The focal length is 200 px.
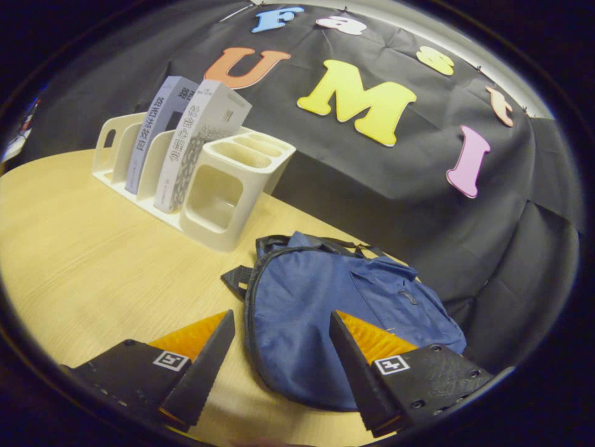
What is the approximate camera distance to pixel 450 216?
62.3 centimetres

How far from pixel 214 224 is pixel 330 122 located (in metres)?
0.570

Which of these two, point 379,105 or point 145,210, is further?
point 379,105

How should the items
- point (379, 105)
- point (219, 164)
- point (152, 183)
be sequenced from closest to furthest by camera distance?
point (219, 164), point (152, 183), point (379, 105)

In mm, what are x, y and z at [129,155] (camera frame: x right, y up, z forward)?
(-354, 181, 303)

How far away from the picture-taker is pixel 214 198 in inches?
11.78

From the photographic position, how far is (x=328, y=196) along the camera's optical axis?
693mm

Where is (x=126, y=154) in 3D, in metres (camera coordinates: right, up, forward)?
(-0.355, 0.183, 0.295)

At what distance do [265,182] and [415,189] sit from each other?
58.1 cm

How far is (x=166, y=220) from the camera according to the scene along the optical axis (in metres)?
0.291

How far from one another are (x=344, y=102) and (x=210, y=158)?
0.600 meters

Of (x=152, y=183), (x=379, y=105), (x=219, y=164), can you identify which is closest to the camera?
(x=219, y=164)

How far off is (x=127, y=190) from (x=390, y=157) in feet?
2.494

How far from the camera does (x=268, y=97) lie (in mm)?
623

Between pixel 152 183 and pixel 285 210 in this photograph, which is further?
pixel 285 210

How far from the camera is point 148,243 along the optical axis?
235mm

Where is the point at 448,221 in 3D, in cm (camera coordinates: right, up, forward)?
(58.1, 2.8, 62.9)

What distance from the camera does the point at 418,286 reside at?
14.99 inches

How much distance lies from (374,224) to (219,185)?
1.869 feet

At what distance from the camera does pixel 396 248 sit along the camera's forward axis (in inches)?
27.91

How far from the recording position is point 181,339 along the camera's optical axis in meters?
0.082

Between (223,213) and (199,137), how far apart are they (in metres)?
0.163

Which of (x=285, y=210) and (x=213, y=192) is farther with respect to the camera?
(x=285, y=210)
